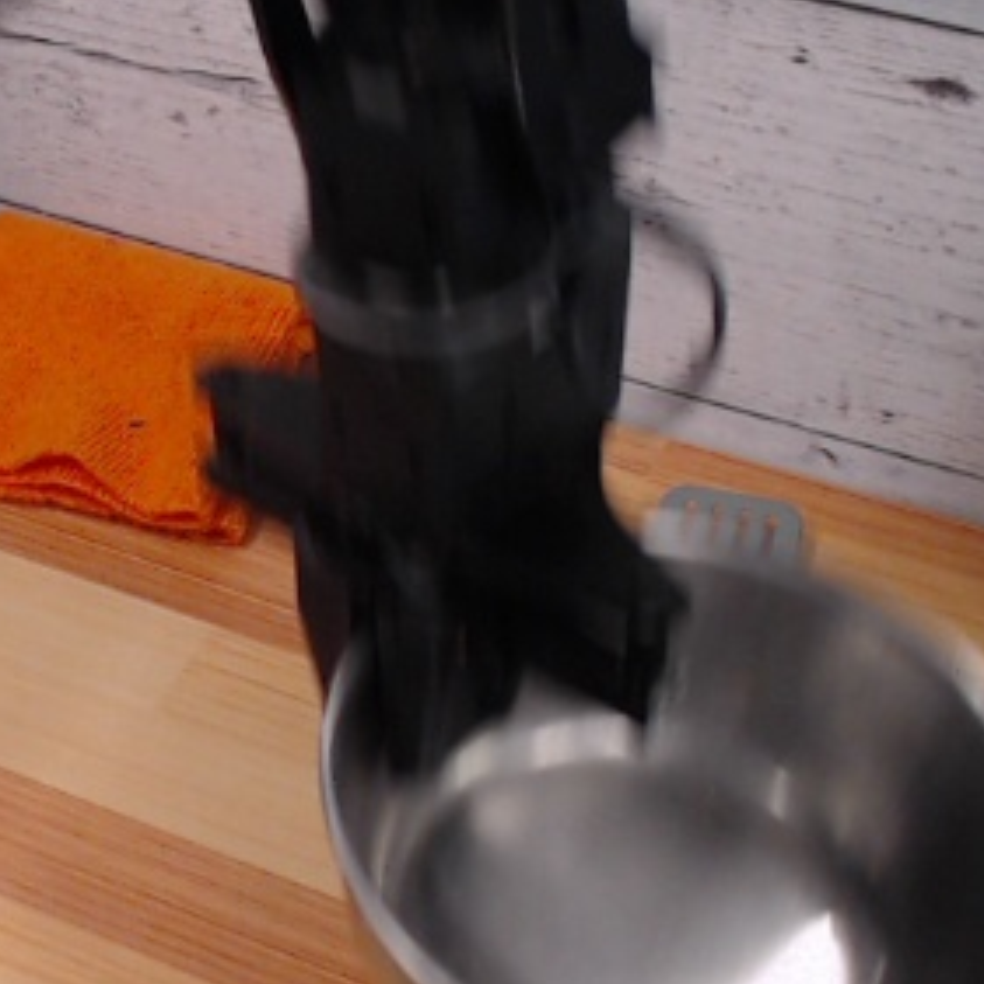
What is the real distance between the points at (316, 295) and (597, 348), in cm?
5.6
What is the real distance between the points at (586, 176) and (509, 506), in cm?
6.0
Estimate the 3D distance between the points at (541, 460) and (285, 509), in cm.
5.5
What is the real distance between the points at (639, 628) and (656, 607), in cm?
1.1
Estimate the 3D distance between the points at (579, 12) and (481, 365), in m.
0.056
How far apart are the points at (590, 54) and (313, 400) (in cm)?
9.3
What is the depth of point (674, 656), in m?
0.344
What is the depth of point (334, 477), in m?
0.358
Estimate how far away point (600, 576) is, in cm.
33.5
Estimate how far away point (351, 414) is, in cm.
34.3
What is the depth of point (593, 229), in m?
0.329
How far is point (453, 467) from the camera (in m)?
0.334
